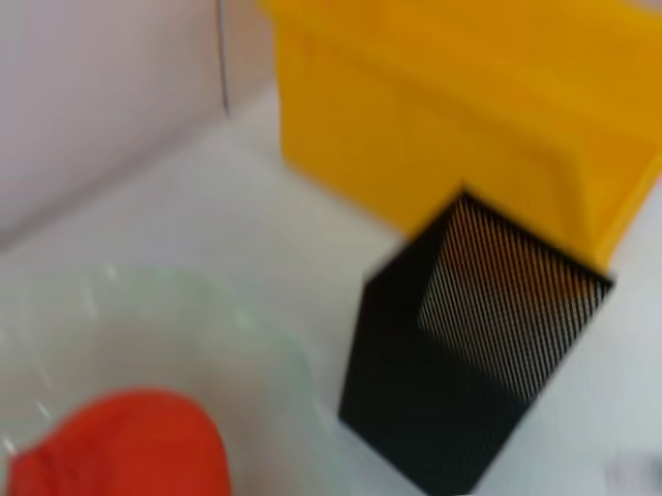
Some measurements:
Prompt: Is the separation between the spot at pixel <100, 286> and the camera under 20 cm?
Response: No.

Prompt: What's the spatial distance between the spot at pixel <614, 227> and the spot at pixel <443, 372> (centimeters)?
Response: 15 cm.

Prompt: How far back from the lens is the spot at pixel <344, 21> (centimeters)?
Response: 40 cm.

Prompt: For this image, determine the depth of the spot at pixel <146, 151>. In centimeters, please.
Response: 41 cm.

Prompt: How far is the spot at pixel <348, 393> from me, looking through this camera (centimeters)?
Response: 29 cm.

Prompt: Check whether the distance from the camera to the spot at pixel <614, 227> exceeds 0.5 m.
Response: No.

